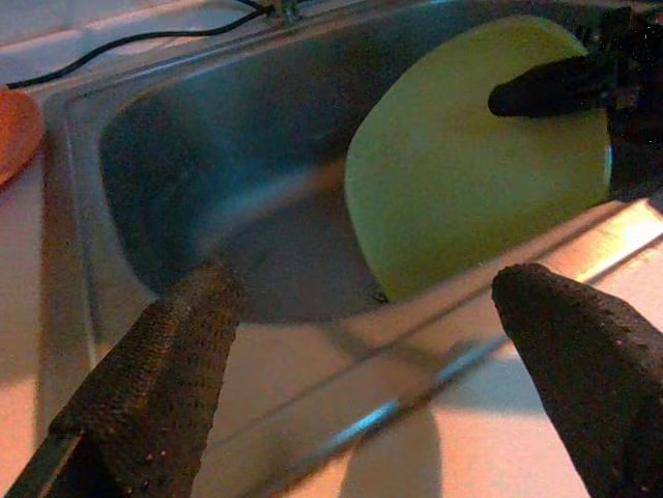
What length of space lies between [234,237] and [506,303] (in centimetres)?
31.6

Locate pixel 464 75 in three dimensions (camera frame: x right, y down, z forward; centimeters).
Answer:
(8.2, -11.4, 26.4)

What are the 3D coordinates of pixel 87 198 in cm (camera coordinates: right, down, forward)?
(-13.6, -3.1, 22.8)

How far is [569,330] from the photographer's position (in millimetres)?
77

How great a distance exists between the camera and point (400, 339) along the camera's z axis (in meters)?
0.129

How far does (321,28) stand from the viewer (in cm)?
39.3

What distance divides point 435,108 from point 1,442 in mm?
281

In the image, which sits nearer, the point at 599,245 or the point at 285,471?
the point at 285,471

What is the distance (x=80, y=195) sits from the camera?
0.761 feet

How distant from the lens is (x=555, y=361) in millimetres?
81

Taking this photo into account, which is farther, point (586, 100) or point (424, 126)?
point (424, 126)

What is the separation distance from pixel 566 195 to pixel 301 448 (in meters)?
0.183

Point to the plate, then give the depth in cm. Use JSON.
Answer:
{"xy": [478, 156], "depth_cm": 25.3}

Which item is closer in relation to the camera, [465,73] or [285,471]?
[285,471]

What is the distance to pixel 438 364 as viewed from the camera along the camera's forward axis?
0.124m

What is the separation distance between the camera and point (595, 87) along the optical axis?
194 millimetres

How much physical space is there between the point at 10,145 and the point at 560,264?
1.210 ft

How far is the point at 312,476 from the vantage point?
0.379 feet
